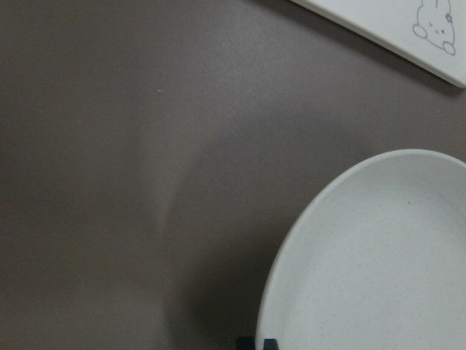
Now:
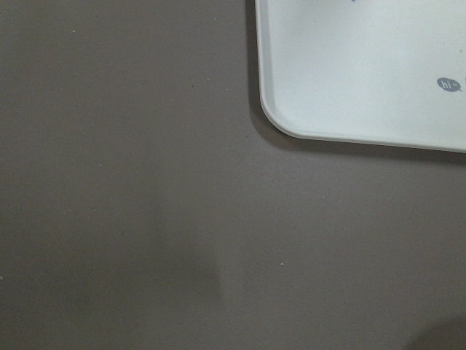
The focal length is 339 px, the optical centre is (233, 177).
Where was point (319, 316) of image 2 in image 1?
[185, 154]
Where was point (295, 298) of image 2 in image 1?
[164, 128]
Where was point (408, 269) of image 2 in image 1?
[298, 140]
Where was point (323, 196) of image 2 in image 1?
[230, 37]
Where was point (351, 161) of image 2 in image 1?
[274, 14]
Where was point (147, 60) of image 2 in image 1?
out of view
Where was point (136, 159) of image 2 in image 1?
out of view
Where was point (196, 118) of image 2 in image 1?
out of view
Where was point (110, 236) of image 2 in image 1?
out of view
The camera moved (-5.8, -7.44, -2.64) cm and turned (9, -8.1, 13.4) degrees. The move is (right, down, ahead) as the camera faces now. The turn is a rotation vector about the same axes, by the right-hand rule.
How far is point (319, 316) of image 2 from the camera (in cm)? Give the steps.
Match in image 1: (185, 154)
Lens distortion: small
Without the rotation = (185, 154) rotated by (-9, 8.1, -13.4) degrees = (235, 213)
Disparity in y = 213 − 316 = -103 px
Pixels from centre = 213 − 177 = 36 px
Depth = (focal length × move down − pixels from centre × move ahead) / disparity = (339 × (-7.44) − 36 × (-2.64)) / (-103) = (-2522.16 − (-95.04)) / (-103) = -2427.12 / (-103) = 23.6 cm
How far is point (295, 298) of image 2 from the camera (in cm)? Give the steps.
Match in image 1: (164, 128)
Lens distortion: small
Without the rotation = (164, 128) rotated by (-9, 8.1, -13.4) degrees = (210, 193)
Disparity in y = 193 − 298 = -105 px
Pixels from centre = 193 − 177 = 16 px
Depth = (focal length × move down − pixels from centre × move ahead) / disparity = (339 × (-7.44) − 16 × (-2.64)) / (-105) = (-2522.16 − (-42.24)) / (-105) = -2479.92 / (-105) = 23.6 cm
